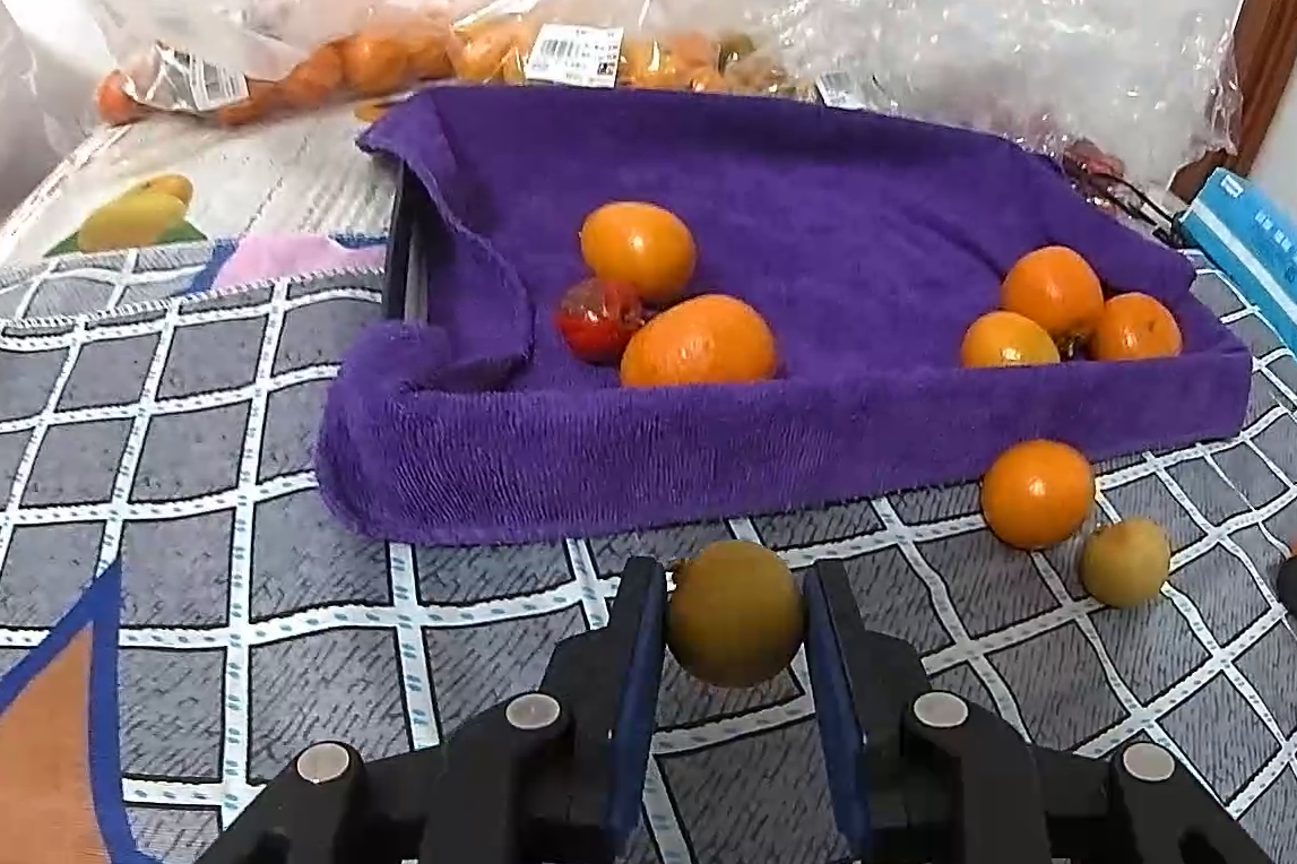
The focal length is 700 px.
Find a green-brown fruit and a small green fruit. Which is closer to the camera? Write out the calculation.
Green-brown fruit: at (734, 610), depth ≈ 10.9 cm
Small green fruit: at (1127, 560), depth ≈ 16.7 cm
Depths: 10.9 < 16.7
Closer: green-brown fruit
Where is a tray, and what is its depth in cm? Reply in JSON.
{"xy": [778, 425], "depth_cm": 16.1}
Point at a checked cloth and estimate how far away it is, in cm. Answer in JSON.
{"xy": [180, 411], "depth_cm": 15.5}
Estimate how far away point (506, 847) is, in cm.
5.4
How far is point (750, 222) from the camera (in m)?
0.287
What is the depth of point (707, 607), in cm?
10.9
